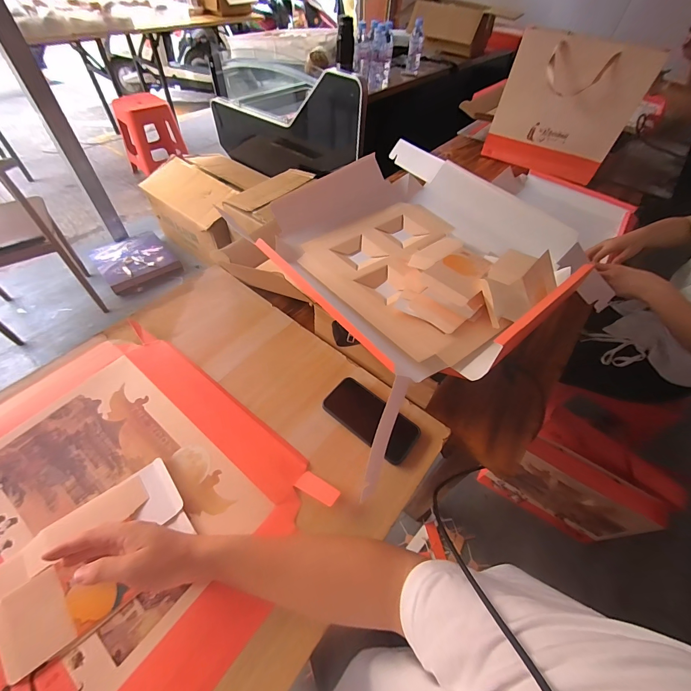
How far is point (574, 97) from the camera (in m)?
1.003
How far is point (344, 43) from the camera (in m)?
1.294
